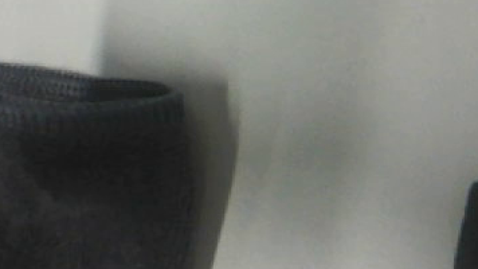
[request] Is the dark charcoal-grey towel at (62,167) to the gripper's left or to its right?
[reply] Left
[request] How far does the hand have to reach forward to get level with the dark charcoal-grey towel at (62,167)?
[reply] 0.027m
